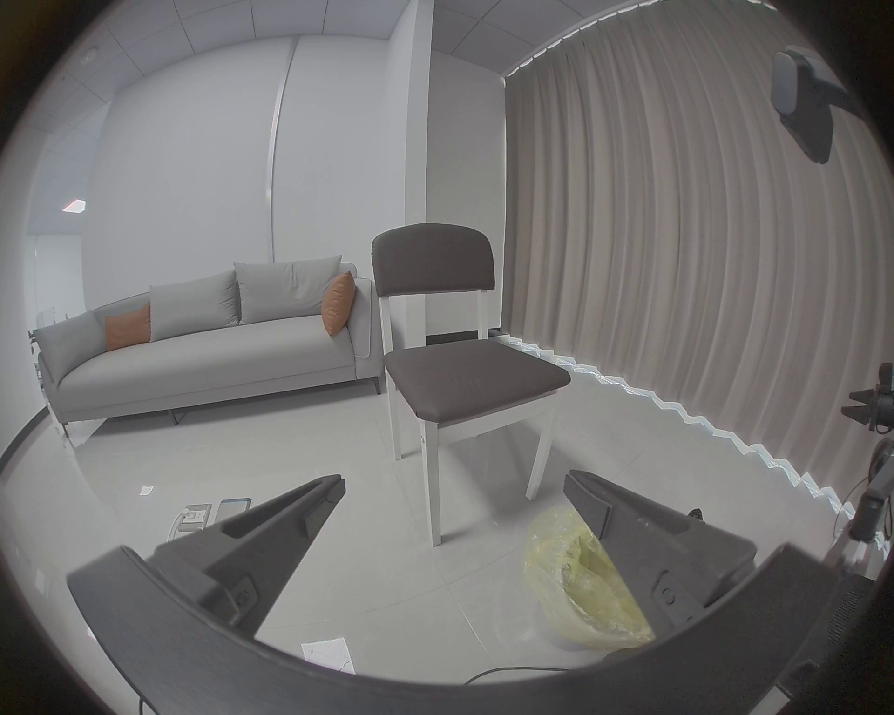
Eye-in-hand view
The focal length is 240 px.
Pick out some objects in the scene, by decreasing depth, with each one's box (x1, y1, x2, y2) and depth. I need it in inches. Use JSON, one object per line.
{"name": "gray cushion", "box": [234, 256, 341, 324], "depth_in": 50.2}
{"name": "orange pillow", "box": [321, 272, 355, 337], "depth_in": 40.2}
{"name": "gray cushion", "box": [384, 340, 570, 424], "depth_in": 19.1}
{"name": "brown cushioned chair", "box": [372, 223, 570, 546], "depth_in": 17.5}

